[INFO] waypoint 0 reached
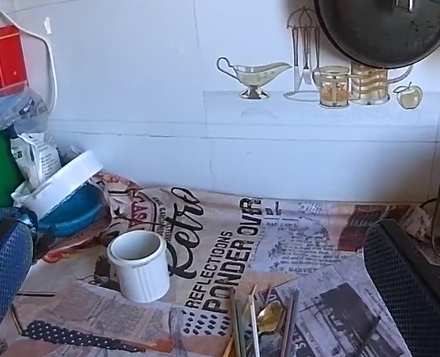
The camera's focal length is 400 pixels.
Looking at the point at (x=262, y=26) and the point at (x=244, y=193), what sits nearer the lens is the point at (x=262, y=26).
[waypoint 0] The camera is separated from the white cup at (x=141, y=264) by 57.1 cm.
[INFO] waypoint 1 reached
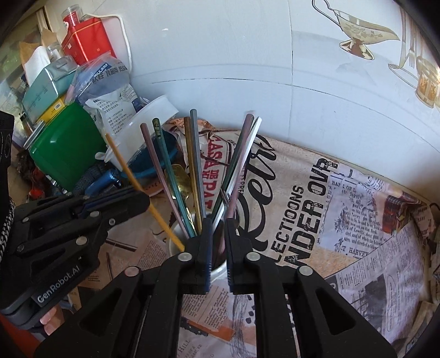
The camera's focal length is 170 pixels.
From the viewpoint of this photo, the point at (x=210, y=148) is 40.2 cm away.
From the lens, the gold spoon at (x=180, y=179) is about 19.8 cm away.
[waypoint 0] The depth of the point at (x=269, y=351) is 51.6 cm.
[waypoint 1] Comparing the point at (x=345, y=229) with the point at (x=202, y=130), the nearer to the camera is the point at (x=345, y=229).
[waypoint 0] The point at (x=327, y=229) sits 75.0 cm from the camera.
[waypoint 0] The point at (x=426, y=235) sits 64.0 cm from the camera.
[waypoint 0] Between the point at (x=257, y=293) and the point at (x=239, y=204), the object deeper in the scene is the point at (x=239, y=204).
